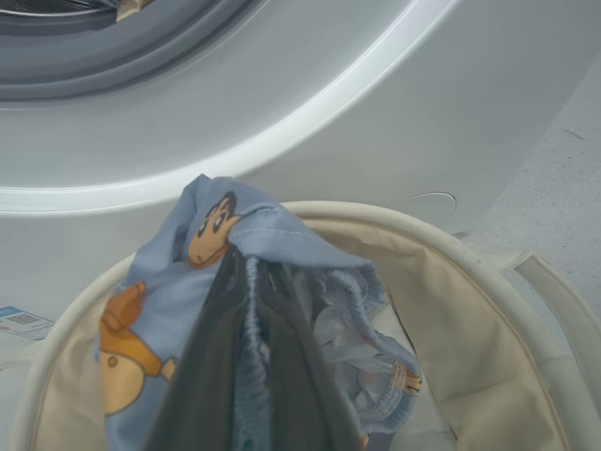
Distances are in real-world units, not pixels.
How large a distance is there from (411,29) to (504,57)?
60mm

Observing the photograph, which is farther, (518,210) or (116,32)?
(518,210)

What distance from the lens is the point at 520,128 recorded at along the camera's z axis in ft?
0.80

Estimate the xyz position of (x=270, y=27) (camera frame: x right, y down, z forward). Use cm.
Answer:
(-1.6, -10.6, 15.8)

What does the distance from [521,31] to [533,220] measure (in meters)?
0.38

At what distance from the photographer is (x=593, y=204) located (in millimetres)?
479

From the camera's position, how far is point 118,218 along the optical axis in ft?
0.72

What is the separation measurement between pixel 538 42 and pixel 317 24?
130 millimetres

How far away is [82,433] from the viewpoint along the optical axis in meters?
0.21

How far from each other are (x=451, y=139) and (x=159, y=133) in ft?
0.69

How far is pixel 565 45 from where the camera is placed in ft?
0.62

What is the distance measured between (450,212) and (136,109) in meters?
0.30

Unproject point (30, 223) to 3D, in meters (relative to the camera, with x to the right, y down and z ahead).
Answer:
(-0.198, -0.001, 0.199)

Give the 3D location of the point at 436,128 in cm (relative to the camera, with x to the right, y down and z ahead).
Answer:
(9.4, -6.8, 22.2)

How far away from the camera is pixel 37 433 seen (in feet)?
0.59

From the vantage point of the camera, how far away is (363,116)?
19.8 centimetres

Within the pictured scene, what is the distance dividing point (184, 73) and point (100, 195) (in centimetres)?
11.6

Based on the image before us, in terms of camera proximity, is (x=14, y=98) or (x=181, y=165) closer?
(x=14, y=98)

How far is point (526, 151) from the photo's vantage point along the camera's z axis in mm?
271

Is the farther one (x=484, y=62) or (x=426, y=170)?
(x=426, y=170)

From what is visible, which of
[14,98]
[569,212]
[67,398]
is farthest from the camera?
[569,212]

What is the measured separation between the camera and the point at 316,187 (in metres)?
0.24

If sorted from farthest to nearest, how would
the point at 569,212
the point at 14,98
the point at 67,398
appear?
1. the point at 569,212
2. the point at 67,398
3. the point at 14,98
